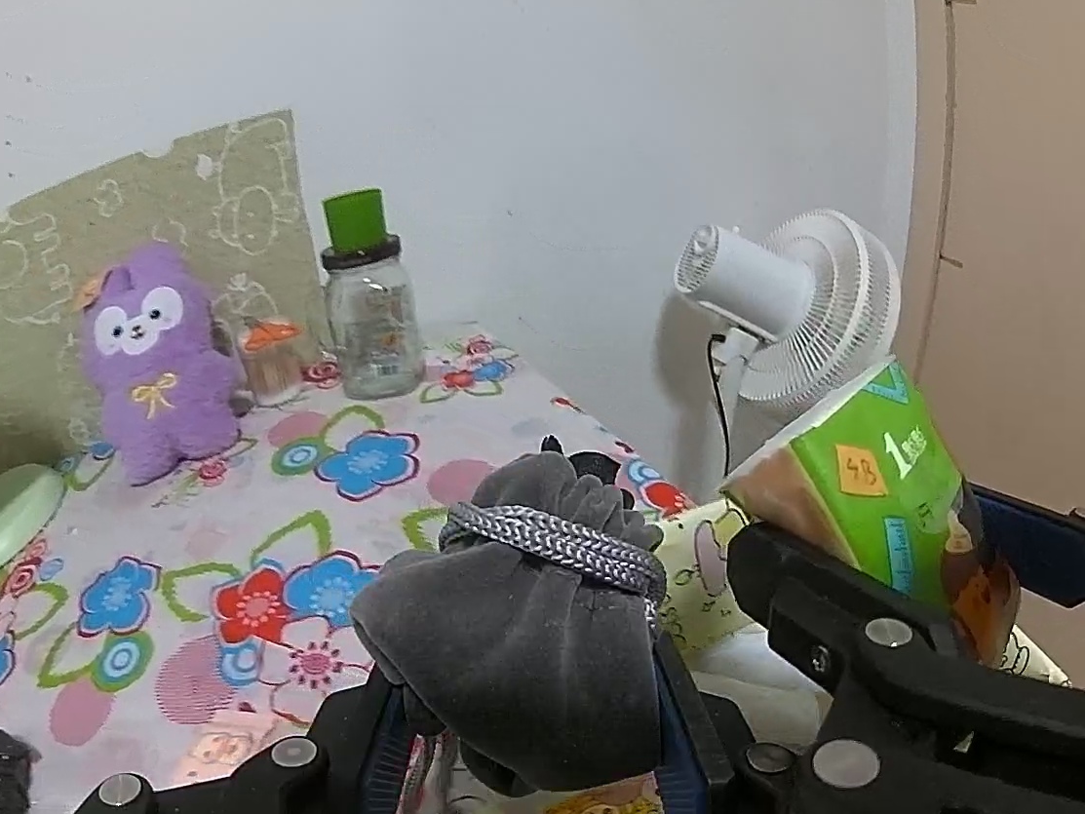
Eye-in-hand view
[request] the grey drawstring pouch at (516, 638), width
(in centimetres) Answer in JSON.
[reply] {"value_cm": 4.5}
